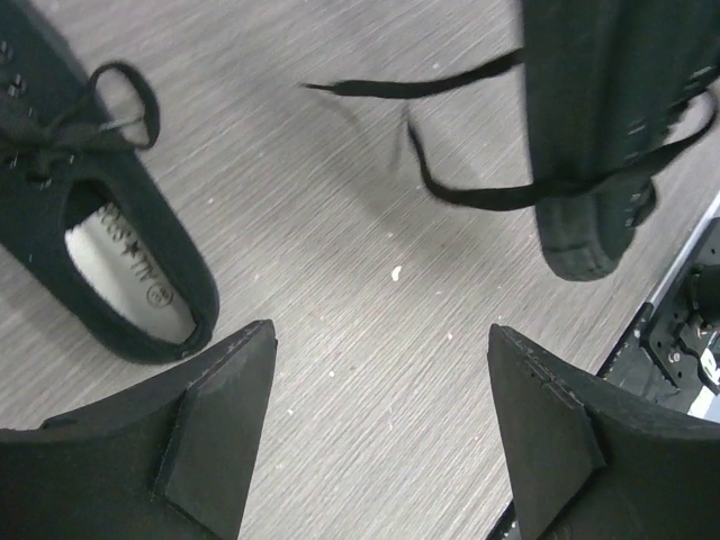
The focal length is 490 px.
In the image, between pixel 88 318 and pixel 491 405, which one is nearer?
pixel 88 318

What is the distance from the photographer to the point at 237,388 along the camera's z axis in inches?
4.54

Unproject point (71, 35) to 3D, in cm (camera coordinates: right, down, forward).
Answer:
(-16.1, -13.1, 27.9)

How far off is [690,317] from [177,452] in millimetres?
519

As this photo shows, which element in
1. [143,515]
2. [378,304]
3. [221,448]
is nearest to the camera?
[143,515]

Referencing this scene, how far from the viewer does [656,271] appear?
1.520ft

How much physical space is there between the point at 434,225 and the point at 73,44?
25.0 centimetres

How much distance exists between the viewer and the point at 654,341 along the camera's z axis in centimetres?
43.7

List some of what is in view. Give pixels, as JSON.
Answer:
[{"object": "loose laces", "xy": [495, 194]}]

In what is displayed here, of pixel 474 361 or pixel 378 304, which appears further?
pixel 474 361

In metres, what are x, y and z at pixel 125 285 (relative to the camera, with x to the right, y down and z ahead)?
(-0.123, 0.008, 0.262)

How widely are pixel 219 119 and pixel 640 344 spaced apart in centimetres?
41.0

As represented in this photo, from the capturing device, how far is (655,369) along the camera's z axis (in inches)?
17.43

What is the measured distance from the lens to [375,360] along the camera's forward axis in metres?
0.330

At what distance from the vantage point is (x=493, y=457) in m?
0.359

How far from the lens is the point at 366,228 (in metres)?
0.339

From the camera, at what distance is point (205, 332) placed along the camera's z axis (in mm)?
239

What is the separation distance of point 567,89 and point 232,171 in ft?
0.663
